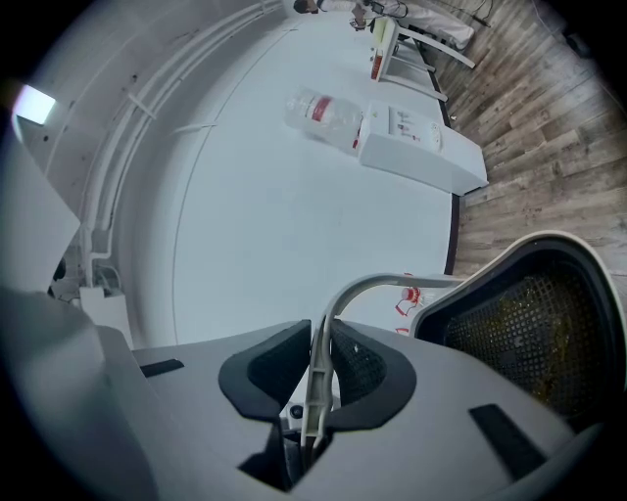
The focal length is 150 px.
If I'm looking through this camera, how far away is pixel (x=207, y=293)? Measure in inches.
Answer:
That's 34.2 inches.
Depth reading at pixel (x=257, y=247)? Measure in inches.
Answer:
The depth is 33.7 inches.
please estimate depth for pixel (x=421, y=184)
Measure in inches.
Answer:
It's about 32.1 inches away.
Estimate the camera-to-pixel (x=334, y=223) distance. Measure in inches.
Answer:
Estimated at 33.3 inches.
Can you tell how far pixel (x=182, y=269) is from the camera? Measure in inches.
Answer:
It's about 34.8 inches away.
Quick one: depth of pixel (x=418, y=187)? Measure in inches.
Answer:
About 32.1 inches.
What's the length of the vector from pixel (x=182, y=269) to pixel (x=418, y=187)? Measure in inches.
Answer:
Straight line: 69.5 inches.
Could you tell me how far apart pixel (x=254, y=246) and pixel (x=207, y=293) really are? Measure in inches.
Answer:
They're about 19.7 inches apart.
